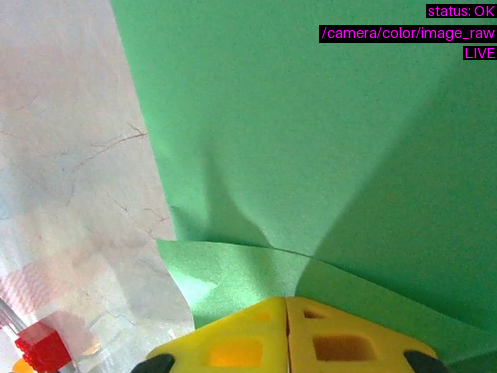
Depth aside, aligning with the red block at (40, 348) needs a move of 8.2 inches left and 7.3 inches down.
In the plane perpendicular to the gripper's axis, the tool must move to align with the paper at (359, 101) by 0.5 inches right and 2.3 inches up.
